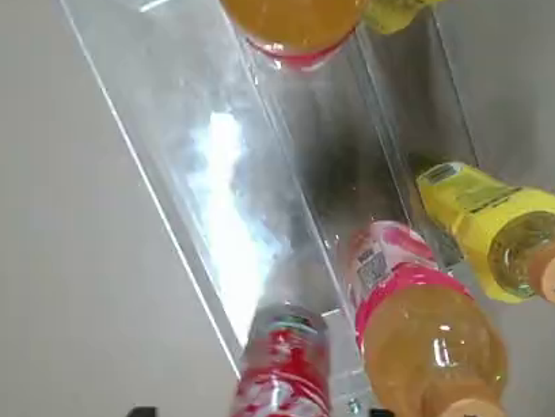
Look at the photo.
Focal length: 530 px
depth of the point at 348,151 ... 45.9 cm.
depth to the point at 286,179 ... 31.5 cm.
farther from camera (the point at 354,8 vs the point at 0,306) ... The point at 0,306.
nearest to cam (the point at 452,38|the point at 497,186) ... The point at 497,186.
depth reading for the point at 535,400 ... 50.1 cm.
